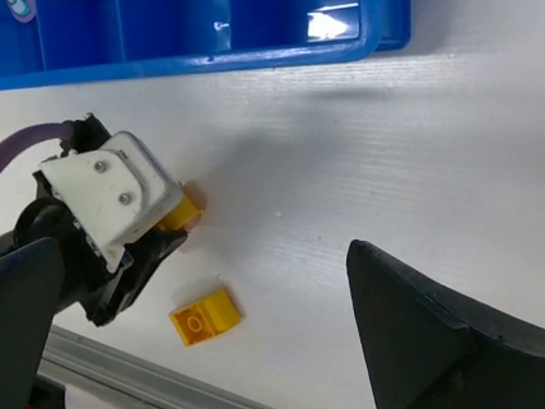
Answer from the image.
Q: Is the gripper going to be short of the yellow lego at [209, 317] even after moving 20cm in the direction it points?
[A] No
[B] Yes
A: A
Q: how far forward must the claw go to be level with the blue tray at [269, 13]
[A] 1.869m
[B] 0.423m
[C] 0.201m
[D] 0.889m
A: C
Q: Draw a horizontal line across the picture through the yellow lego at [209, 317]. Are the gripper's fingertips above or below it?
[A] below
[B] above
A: B
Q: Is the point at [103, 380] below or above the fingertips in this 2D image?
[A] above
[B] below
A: B
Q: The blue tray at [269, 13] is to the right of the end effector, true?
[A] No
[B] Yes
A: B
